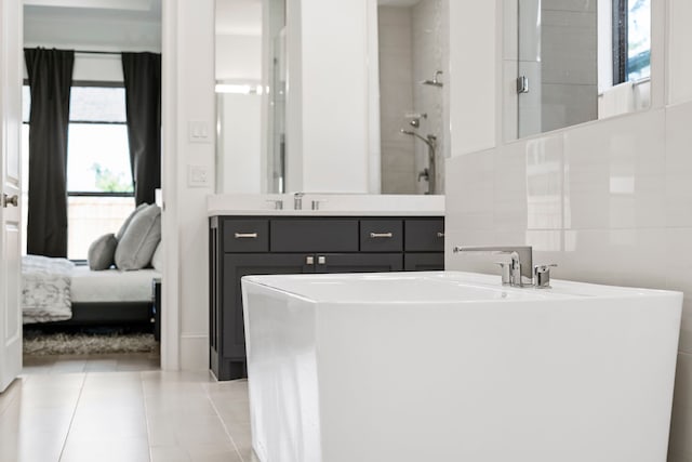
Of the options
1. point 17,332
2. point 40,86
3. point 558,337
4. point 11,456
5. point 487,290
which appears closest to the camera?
point 558,337

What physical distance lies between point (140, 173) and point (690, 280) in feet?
22.1

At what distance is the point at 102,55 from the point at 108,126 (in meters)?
0.66

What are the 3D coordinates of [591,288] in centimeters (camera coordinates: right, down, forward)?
(57, 13, 199)

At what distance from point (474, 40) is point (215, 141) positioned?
1.98 meters

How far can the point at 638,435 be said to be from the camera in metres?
1.83

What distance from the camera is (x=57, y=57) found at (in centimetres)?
797

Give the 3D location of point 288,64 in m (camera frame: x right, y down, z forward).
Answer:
(-0.32, -0.93, 4.81)

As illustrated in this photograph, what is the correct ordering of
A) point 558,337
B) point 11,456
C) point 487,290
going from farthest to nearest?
point 11,456
point 487,290
point 558,337

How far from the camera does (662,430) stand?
1840 mm

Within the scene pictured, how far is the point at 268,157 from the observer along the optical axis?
475 centimetres

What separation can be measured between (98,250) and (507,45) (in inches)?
157

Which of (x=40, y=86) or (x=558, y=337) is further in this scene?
(x=40, y=86)

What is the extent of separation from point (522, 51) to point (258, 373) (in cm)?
131

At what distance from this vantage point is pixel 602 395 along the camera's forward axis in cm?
180

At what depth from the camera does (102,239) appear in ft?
20.2

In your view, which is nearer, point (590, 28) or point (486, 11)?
point (590, 28)

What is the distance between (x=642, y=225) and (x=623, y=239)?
88mm

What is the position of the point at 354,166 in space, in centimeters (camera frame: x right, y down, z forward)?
(5, -36, 482)

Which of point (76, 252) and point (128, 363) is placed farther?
point (76, 252)

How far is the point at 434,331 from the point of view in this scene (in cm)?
170

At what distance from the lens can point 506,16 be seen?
2.83m

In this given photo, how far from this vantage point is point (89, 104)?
26.8 ft
